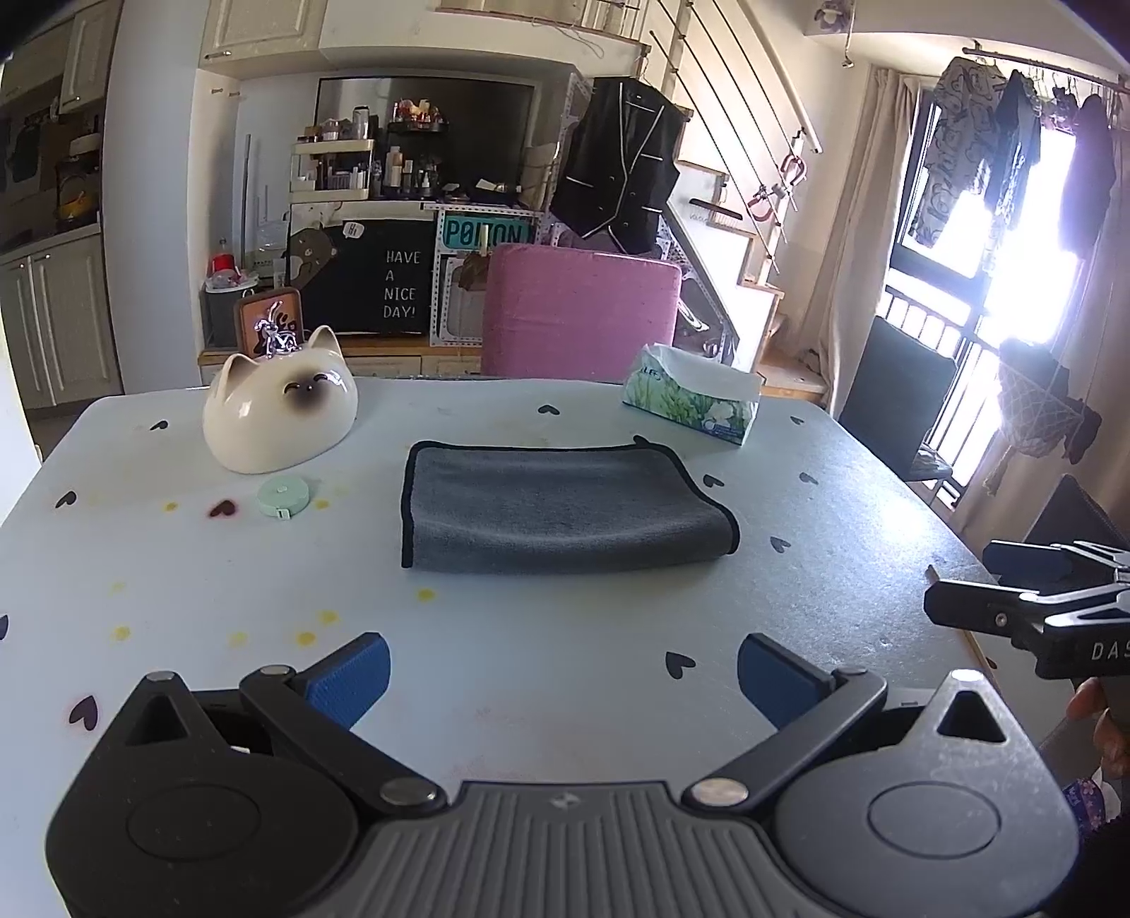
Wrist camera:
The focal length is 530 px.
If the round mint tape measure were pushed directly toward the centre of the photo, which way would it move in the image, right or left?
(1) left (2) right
2
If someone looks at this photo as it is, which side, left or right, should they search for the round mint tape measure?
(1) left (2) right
1
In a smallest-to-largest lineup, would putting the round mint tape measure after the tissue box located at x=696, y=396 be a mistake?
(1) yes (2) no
1
